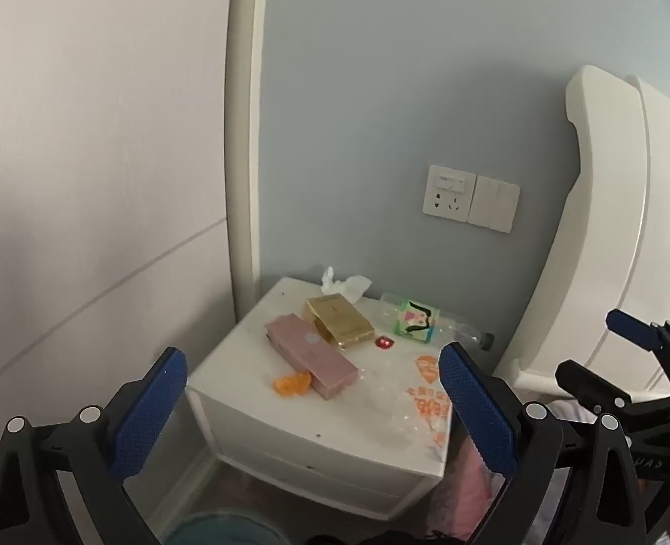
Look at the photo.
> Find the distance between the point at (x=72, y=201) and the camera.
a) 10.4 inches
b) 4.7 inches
a)
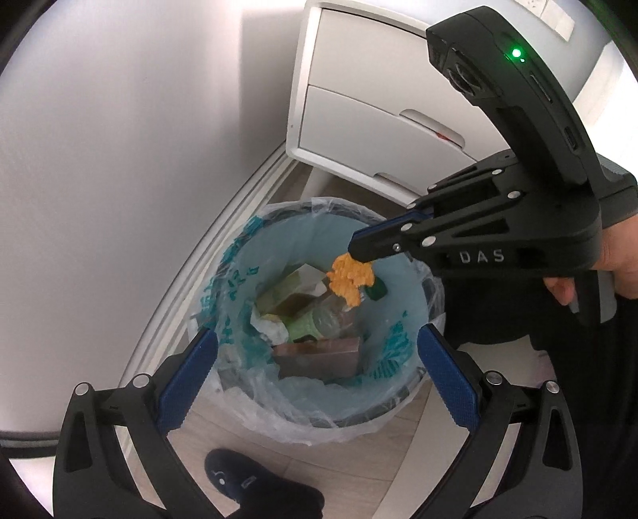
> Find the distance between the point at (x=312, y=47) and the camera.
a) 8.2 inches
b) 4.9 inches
a)
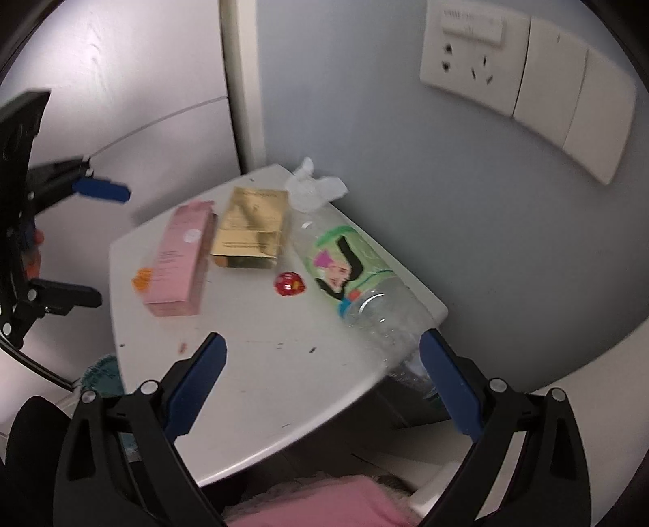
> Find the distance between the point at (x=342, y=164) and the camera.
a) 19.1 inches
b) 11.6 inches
b)
